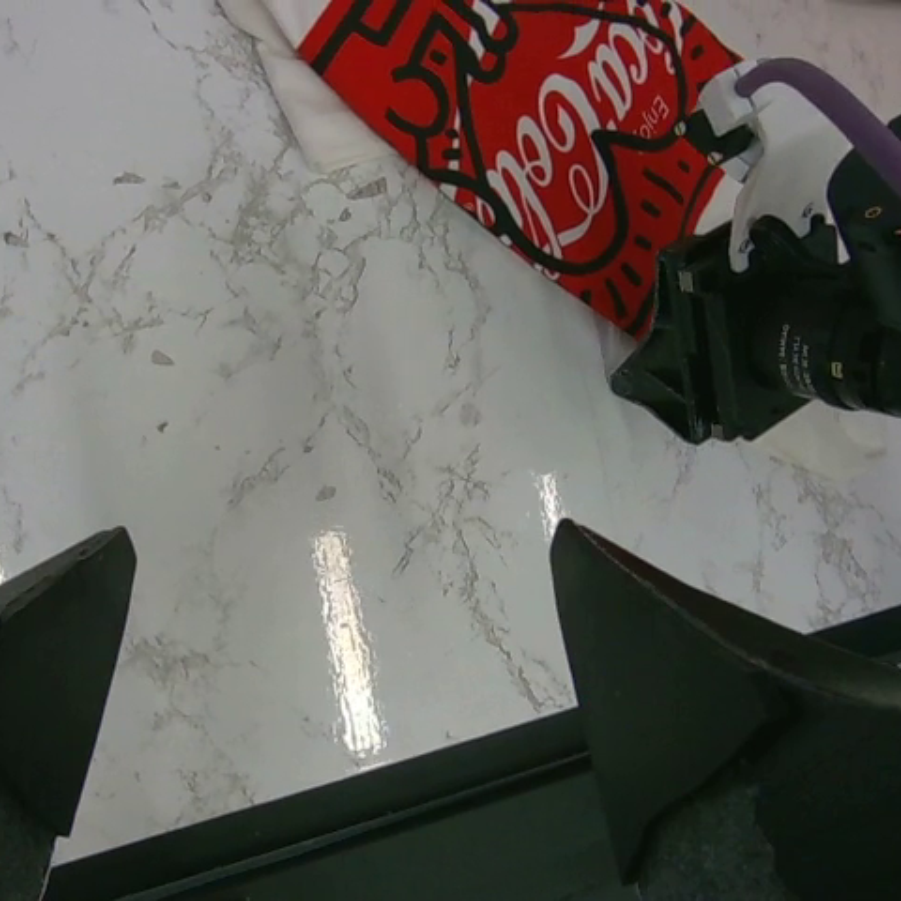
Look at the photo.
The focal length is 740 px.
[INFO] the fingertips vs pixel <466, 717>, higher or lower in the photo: higher
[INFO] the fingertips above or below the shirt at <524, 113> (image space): below
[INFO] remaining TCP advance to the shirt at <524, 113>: 332 mm
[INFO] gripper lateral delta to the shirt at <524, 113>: right: 104 mm
